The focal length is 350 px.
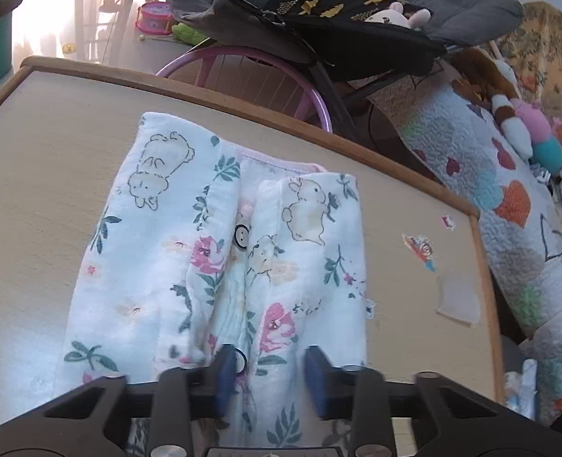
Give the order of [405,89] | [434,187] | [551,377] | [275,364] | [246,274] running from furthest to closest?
[405,89]
[551,377]
[434,187]
[246,274]
[275,364]

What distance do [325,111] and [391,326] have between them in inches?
19.44

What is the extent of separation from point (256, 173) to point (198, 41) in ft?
3.797

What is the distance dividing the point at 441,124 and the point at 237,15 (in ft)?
2.158

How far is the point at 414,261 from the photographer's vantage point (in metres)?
0.275

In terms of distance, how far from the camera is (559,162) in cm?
79.5

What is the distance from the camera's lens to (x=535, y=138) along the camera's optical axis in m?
0.799

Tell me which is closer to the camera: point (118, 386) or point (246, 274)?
point (118, 386)

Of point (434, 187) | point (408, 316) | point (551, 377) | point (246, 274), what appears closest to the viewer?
point (246, 274)

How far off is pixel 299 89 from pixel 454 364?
590 millimetres

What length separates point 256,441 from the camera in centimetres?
13.6

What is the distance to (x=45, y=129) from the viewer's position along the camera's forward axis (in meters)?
0.215

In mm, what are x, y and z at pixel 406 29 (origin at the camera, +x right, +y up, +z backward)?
(259, 422, -593)

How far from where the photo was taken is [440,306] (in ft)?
0.847

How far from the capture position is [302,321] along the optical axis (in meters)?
0.179

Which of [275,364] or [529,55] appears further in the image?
[529,55]

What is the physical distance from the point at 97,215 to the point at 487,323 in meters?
0.336

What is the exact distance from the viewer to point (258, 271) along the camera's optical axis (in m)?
0.192

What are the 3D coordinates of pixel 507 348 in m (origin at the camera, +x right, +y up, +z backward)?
(0.478, -0.235, -0.566)

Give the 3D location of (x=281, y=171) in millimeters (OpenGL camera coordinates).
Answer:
(0, 45, -266)

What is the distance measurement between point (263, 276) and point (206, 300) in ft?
0.118

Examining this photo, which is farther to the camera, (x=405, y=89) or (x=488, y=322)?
(x=405, y=89)

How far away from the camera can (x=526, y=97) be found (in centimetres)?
97.3
